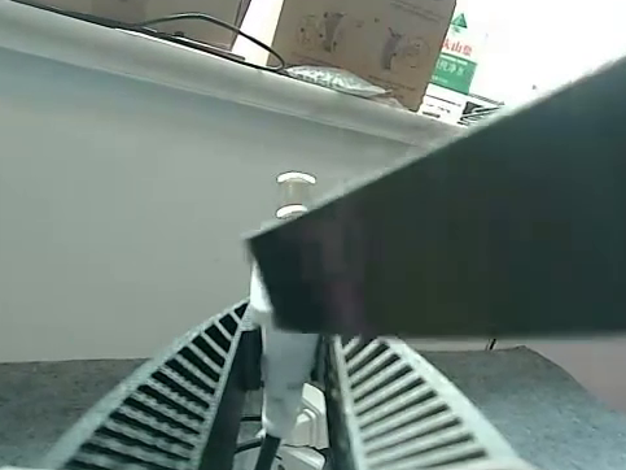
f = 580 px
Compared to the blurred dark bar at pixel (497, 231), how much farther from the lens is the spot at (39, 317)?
401 mm.

